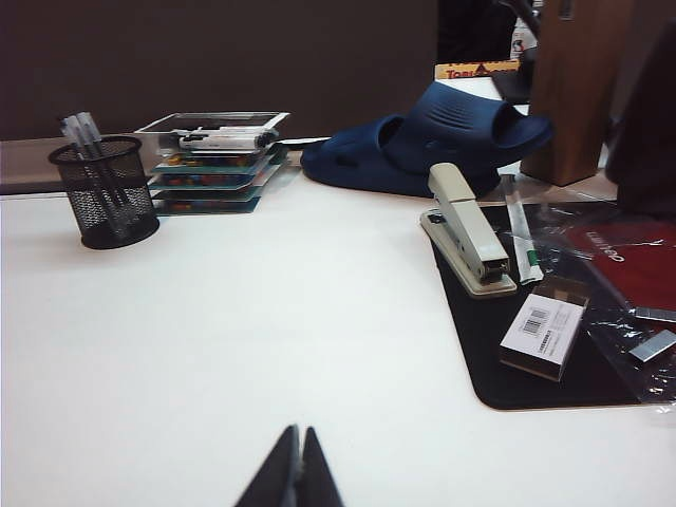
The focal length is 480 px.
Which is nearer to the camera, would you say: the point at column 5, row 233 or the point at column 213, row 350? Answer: Pretty sure it's the point at column 213, row 350.
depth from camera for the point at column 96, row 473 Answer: Roughly 272 millimeters from the viewpoint.
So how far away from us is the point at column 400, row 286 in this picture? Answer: Estimated at 417 millimeters.
